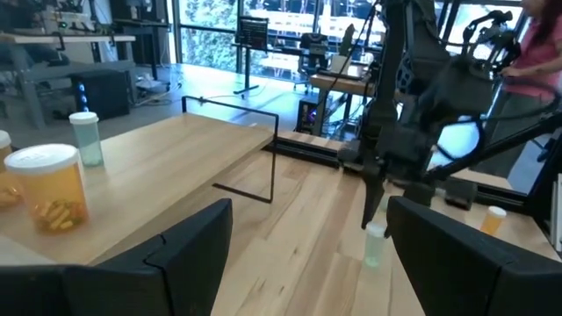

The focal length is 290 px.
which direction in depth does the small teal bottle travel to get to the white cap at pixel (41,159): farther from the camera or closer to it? closer
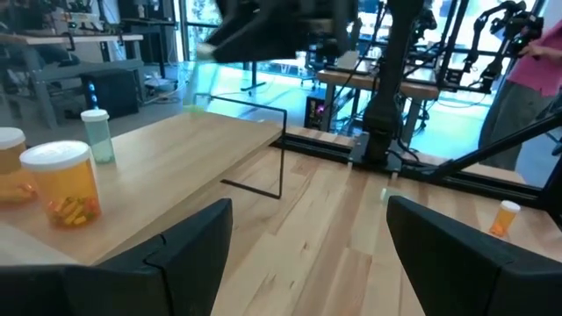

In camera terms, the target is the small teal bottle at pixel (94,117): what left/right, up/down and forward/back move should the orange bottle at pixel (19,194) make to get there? right: 1 inch, then up: 3 inches, then forward: 3 inches
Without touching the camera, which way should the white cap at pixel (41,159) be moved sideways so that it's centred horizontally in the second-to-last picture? right
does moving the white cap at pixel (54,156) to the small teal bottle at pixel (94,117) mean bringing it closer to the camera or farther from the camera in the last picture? farther
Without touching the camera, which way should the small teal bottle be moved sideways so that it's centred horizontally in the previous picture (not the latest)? right
